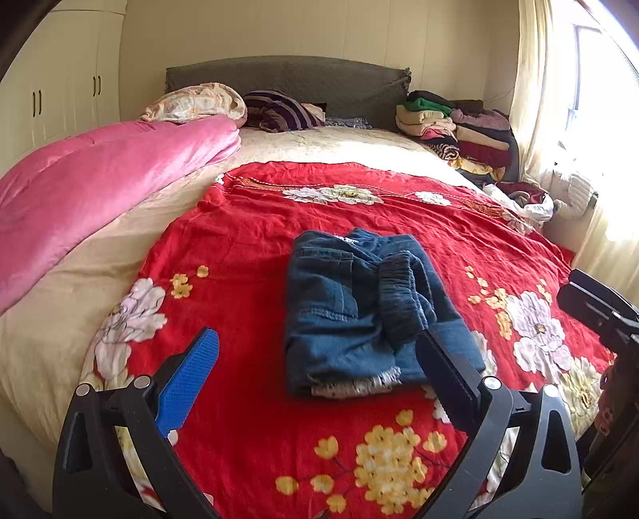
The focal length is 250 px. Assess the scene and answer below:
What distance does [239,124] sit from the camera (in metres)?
1.233

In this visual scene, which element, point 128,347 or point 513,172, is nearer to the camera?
point 128,347

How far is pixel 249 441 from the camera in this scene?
149mm

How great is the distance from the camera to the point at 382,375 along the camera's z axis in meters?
0.174

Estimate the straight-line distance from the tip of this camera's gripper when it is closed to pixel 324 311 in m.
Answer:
0.074

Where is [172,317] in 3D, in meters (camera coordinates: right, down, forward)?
(-0.156, 0.058, 0.226)

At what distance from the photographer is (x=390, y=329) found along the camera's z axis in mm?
188

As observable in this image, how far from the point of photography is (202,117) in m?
0.838

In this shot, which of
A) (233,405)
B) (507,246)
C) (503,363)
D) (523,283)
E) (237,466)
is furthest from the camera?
(507,246)

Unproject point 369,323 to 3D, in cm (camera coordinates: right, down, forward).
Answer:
(4.2, 5.0, 19.3)

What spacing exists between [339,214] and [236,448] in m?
0.369

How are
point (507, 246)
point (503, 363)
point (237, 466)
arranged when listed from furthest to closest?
1. point (507, 246)
2. point (503, 363)
3. point (237, 466)

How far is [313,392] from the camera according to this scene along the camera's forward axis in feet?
0.548

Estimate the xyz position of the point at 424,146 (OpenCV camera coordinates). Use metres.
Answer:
(0.734, -0.801, 1.439)

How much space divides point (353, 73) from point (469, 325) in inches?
82.43

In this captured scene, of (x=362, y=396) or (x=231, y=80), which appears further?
(x=231, y=80)

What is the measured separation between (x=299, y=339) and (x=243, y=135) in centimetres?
127.8

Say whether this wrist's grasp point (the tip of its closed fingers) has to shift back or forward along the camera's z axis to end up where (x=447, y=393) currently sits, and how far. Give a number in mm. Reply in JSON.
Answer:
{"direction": "back", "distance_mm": 57}

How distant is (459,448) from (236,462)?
0.612 ft

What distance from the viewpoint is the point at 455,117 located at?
4.552 feet

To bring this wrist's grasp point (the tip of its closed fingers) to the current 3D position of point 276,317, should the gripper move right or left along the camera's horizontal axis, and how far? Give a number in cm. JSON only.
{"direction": "left", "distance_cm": 4.2}

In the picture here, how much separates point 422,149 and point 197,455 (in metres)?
1.507

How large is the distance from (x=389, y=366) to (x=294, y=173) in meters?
0.528

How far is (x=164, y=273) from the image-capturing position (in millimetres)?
279

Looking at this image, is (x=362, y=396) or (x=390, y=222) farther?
(x=390, y=222)

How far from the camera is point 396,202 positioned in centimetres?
49.3

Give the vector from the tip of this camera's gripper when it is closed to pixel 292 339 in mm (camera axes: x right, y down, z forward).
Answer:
(-19, 24, 51)
